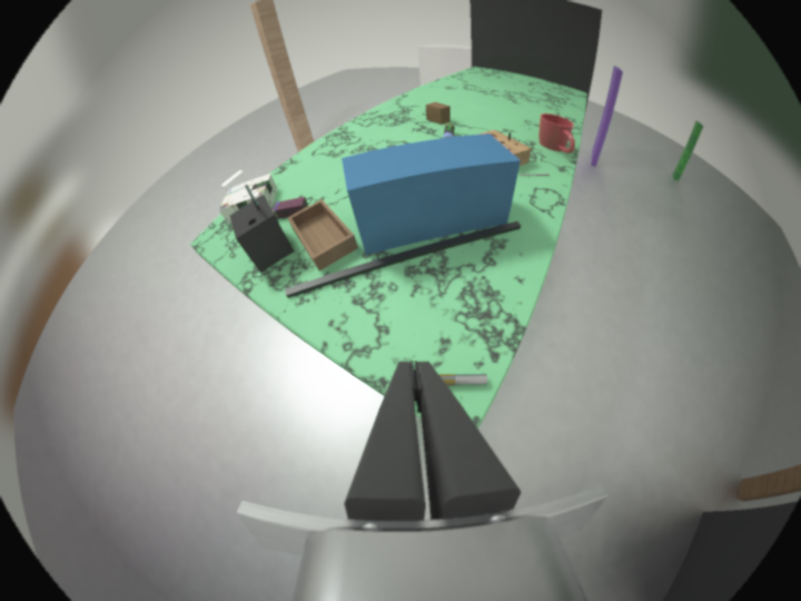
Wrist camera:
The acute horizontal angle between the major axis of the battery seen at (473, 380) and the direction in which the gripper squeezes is 4 deg.
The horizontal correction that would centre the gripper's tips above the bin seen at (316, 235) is 23.6 cm.
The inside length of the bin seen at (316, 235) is 9.2 cm.
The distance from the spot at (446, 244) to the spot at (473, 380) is 16.0 cm.
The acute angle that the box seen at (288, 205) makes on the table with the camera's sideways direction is 0 deg.
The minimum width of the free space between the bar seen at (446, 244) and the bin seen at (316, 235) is 1.6 cm.
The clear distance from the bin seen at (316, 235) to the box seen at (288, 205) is 2.0 cm.
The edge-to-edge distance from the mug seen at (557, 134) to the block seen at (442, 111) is 19.4 cm.
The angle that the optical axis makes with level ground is 57 deg.
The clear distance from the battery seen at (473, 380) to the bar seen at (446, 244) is 13.7 cm.
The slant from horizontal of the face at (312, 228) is 0 deg.
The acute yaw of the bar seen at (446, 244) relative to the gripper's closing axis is 17 deg.
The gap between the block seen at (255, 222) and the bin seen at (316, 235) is 1.3 cm.
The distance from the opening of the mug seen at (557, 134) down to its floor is 5.9 cm.
